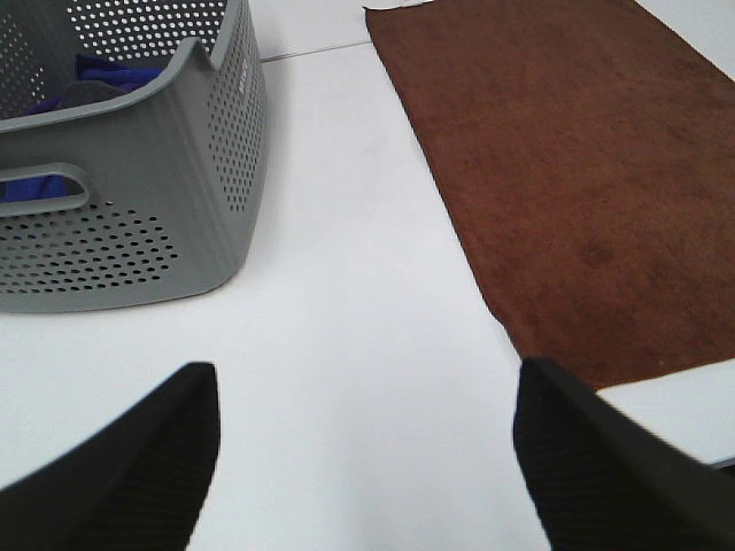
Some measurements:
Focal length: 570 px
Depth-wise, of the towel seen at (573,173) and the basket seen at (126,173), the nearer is the basket.
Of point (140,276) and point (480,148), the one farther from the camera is point (480,148).
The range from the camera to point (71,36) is 64.4 cm.
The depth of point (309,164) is 56.4 cm.
